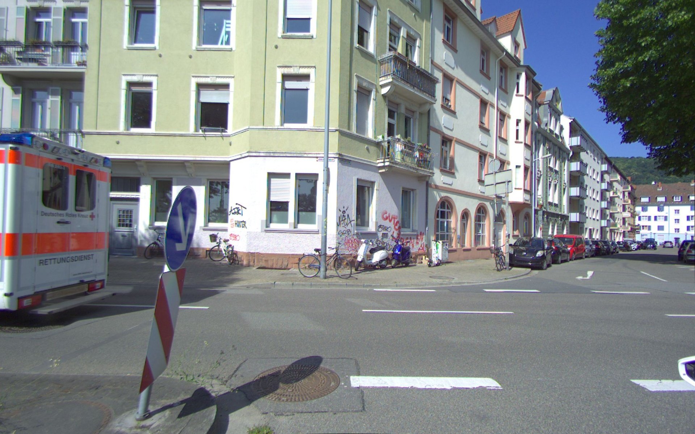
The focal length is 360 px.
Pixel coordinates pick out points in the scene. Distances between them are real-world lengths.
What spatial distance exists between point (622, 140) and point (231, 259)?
29327 millimetres

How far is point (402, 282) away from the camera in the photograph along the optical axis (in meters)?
10.7

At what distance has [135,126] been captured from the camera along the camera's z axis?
1754 centimetres

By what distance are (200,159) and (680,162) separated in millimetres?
29457

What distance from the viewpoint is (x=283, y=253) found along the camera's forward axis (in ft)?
43.6

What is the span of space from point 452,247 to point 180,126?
1480 cm

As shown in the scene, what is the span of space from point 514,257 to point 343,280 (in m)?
10.9

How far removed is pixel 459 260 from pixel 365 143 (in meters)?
8.26

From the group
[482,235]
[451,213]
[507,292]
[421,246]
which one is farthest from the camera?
[482,235]

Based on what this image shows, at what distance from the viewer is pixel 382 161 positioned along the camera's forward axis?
14791mm

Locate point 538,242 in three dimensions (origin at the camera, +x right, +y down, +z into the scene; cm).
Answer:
(996, 115, 1884)

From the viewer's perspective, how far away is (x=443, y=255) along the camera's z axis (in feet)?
59.0

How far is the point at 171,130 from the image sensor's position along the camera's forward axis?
14.6m

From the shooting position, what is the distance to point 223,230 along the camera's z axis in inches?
604

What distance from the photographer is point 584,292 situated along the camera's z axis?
9309 mm

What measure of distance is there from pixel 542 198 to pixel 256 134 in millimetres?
29568

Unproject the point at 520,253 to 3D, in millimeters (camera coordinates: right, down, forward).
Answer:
(8284, 1570, 17354)

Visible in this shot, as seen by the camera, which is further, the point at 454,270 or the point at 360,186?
the point at 360,186

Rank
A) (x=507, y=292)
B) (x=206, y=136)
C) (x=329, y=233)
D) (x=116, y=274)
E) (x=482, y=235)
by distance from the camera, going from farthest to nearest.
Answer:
1. (x=482, y=235)
2. (x=206, y=136)
3. (x=329, y=233)
4. (x=507, y=292)
5. (x=116, y=274)

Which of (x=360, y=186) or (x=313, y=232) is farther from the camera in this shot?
(x=360, y=186)

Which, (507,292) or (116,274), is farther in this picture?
(507,292)

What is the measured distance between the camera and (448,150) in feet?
66.0

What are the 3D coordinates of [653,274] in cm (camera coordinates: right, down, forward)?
(1222, 212, 1434)
